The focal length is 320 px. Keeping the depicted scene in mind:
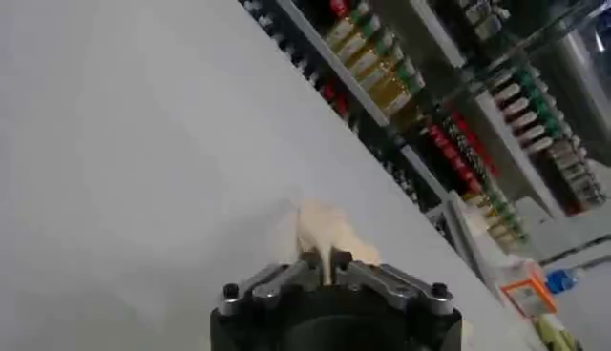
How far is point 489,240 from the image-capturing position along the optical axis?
4.156 feet

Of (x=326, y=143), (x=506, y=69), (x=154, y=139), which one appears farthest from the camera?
(x=506, y=69)

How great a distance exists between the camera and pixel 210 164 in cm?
23.1

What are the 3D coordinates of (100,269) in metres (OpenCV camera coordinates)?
(-0.091, 0.040, 0.138)

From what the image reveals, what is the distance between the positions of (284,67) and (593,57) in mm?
1386

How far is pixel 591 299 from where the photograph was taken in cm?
236.6

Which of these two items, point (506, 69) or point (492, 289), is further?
point (506, 69)

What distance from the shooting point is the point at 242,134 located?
0.29m

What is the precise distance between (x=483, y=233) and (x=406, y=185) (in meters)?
0.39

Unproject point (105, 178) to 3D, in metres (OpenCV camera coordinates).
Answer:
(-0.104, 0.000, 0.162)

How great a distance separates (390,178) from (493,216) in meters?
1.20

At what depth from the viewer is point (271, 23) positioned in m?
1.27

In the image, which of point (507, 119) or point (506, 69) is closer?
point (506, 69)

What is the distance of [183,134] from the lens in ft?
0.74

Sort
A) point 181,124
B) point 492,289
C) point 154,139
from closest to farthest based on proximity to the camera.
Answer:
point 154,139
point 181,124
point 492,289

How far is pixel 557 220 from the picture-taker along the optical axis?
5.108 feet

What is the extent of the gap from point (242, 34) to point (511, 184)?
6.047 feet

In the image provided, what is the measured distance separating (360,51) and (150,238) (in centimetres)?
121.9

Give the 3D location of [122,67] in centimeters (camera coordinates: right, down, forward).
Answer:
(-12.6, -7.7, 21.5)

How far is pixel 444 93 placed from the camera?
1.19 meters

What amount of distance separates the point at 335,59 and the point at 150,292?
1182 mm

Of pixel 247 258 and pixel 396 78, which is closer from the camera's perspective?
pixel 247 258

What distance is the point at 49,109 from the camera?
159 mm
